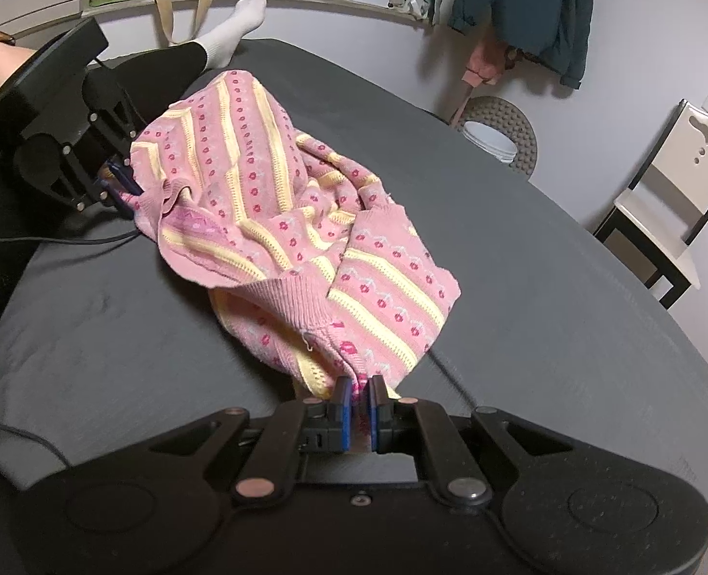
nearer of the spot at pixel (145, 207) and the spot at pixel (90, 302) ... the spot at pixel (90, 302)
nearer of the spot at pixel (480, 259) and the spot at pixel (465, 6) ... the spot at pixel (480, 259)
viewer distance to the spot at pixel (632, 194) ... 105 cm
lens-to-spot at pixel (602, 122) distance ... 114 cm
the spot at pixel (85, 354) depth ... 19 cm
